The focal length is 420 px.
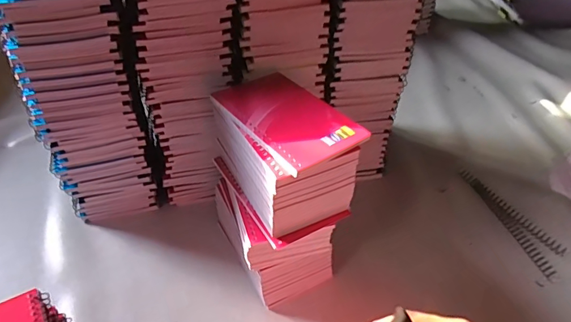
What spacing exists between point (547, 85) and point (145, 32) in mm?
690

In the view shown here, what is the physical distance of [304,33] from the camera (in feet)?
1.399

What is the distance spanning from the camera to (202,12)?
0.394 m

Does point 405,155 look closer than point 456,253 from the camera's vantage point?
No

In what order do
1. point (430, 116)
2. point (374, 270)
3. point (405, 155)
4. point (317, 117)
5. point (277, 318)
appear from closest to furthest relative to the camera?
point (317, 117)
point (277, 318)
point (374, 270)
point (405, 155)
point (430, 116)

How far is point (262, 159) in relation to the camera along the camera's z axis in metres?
0.338

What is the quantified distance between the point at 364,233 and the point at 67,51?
1.231 feet

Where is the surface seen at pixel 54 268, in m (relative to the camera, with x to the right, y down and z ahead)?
(-0.250, 0.116, 0.459)

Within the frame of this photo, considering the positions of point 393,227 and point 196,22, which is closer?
point 196,22

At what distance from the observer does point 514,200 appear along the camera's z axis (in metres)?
0.542

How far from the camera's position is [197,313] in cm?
43.1

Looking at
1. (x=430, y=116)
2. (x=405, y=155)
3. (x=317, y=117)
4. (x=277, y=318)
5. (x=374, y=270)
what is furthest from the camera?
(x=430, y=116)

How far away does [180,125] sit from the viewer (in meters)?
0.467

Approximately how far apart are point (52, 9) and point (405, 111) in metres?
0.520

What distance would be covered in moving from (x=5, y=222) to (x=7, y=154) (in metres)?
0.120

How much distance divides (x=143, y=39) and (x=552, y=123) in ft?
2.104

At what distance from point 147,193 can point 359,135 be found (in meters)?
0.284

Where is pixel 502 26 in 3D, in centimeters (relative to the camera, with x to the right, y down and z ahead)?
(47.2, -29.3, 92.2)

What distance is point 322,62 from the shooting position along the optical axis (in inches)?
17.71

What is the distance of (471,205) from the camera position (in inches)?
21.20

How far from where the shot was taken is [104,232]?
50.0 centimetres

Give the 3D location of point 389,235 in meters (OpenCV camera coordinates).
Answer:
(0.127, 0.091, 0.517)
